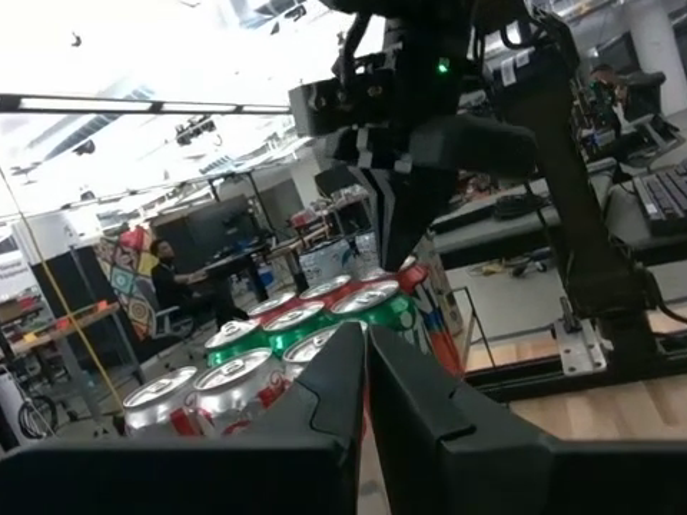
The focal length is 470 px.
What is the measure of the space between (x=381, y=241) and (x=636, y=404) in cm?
40.7

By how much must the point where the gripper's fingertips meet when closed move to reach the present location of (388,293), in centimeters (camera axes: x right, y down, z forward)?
(2.7, 0.6, 22.3)

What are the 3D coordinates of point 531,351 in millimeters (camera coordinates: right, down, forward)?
(291, 146, 730)

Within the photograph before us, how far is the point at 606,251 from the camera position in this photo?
21.39 inches

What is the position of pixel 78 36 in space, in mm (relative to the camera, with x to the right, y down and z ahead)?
(-1854, -1542, 3134)

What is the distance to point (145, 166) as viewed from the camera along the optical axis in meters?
4.735

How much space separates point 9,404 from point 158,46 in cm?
271.1

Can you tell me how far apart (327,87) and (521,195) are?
2.994ft

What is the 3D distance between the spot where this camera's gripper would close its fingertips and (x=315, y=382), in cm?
3.8

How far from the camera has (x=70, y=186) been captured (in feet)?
14.622

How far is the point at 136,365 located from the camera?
13.486ft

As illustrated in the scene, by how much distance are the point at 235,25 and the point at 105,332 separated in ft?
9.360

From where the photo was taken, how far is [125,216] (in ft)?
15.476

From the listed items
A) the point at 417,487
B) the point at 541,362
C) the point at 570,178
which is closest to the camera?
the point at 417,487

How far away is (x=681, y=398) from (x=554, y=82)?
36.9cm

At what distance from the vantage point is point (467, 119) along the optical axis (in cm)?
23.7

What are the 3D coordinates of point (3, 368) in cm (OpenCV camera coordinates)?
(-203.2, 66.4, 264.3)

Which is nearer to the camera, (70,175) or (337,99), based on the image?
(337,99)

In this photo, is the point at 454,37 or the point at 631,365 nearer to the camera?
the point at 454,37

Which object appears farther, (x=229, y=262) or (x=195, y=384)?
(x=229, y=262)

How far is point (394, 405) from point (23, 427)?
11.224 feet

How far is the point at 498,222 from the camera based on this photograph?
1.066 meters

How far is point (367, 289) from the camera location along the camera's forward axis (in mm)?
360

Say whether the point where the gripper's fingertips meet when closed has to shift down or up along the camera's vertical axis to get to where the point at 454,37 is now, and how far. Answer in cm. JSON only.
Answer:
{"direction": "up", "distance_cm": 15.6}

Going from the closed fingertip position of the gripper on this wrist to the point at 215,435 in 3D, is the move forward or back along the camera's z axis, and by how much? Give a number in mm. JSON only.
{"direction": "forward", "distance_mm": 167}

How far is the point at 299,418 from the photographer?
0.202ft

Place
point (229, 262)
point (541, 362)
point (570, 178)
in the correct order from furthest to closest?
point (229, 262)
point (541, 362)
point (570, 178)
